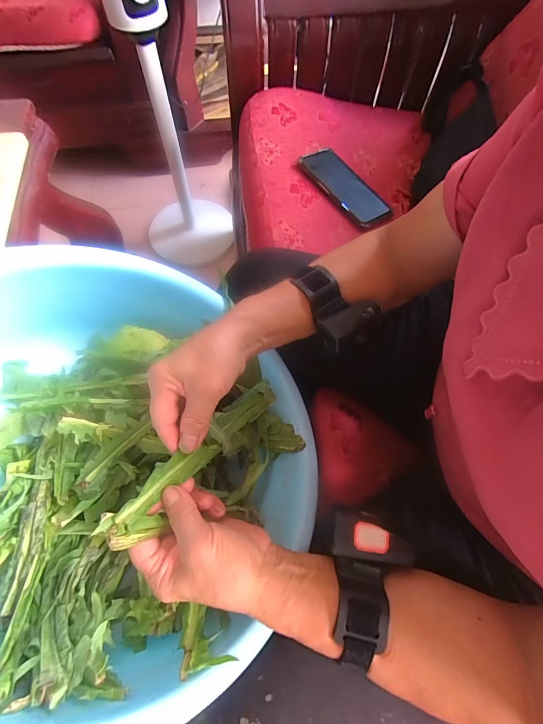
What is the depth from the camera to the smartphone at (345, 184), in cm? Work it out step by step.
Edges: (308, 154), (380, 224)
Physical size across the line of sight ≈ 16.6 cm
Size in pixels = √((380 - 308)² + (224 - 154)²) = 100 px
Focal length ≈ 350 px
Depth = focal length · physical size / size in pixels = 350 · 16.6 / 100 = 58.1 cm
